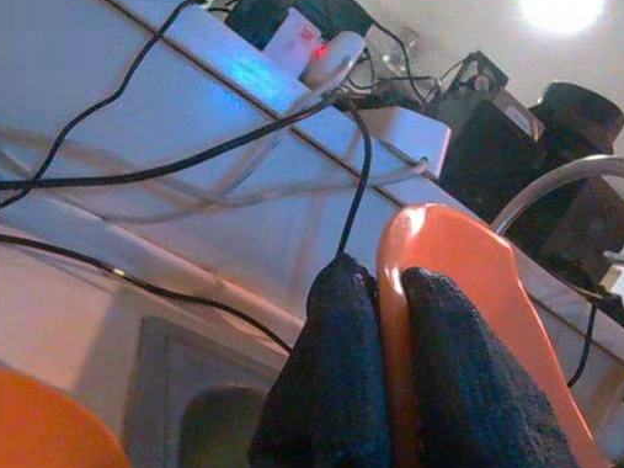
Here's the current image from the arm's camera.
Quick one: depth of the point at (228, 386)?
Maybe 40.0 cm.

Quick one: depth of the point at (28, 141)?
Maybe 42.0 cm.

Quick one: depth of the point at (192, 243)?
Maybe 48.9 cm.

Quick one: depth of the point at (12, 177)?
Maybe 42.3 cm.

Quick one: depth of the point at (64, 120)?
Maybe 42.2 cm.

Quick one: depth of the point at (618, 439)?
Maybe 59.9 cm.

